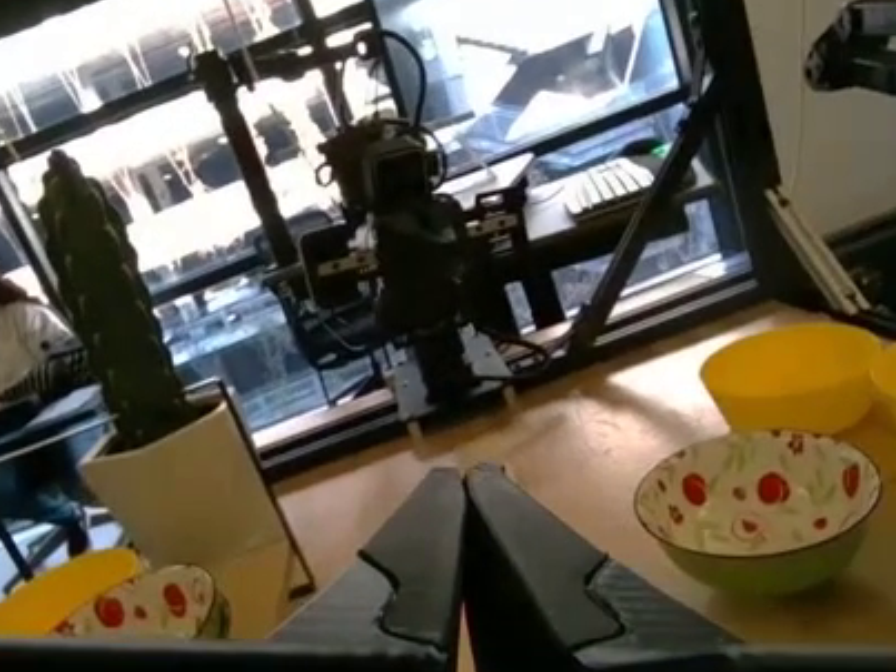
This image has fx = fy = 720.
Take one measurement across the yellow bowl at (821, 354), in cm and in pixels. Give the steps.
Actual size ≈ 11.2 cm
Opposite edges: (701, 378), (868, 378)
Size in pixels = 868 − 701 = 167 px
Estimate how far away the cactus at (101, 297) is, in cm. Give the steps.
Actual size ≈ 6.3 cm
Opposite edges: (67, 311), (142, 282)
Size in pixels = √((142 − 67)² + (311 − 282)²) = 80 px
Depth = focal length × actual size ÷ size in pixels = 720 × 6.3 ÷ 80 = 56.7 cm
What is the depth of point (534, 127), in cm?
326.2
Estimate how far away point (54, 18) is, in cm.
303.1
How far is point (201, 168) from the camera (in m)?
3.214
